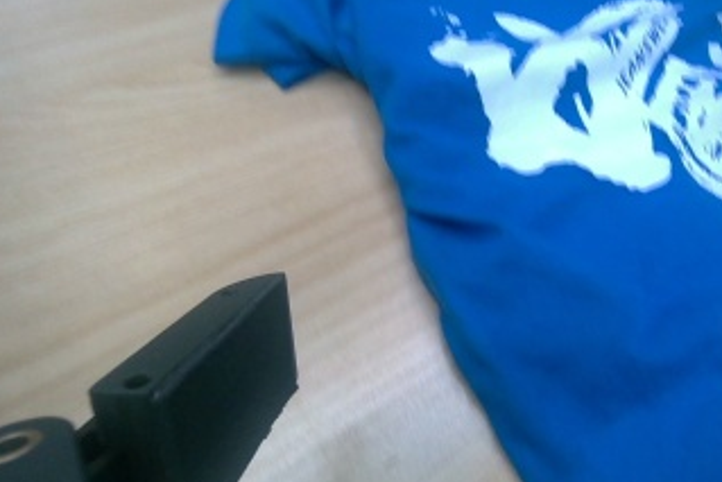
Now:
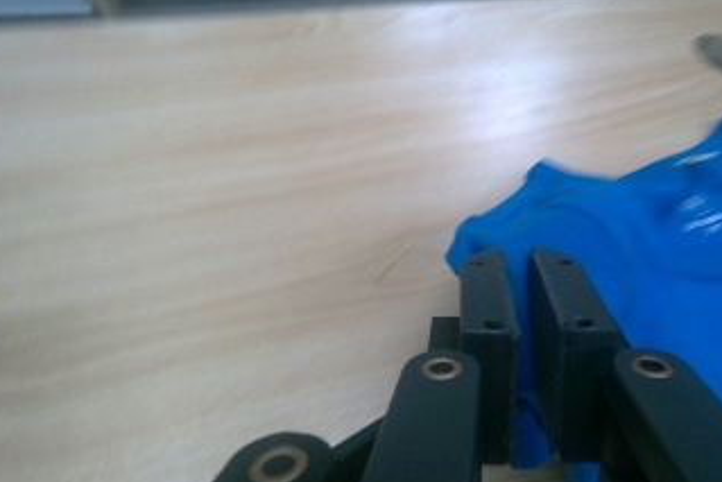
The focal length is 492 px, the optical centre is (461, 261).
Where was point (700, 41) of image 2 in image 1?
out of view
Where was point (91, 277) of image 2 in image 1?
out of view
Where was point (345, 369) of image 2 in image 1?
[187, 34]
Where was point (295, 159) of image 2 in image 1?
out of view
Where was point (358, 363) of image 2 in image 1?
[197, 30]
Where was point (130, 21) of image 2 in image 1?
out of view
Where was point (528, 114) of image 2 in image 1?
out of view
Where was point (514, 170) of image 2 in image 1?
out of view
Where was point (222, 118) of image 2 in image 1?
out of view
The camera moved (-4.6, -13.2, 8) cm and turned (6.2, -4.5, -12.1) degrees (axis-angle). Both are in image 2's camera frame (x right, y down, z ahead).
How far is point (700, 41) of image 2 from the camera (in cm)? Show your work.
In image 1: out of view, so can't triangulate
Depth ≈ 31.8 cm
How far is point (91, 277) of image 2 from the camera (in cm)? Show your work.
In image 1: out of view, so can't triangulate
Depth ≈ 16.0 cm
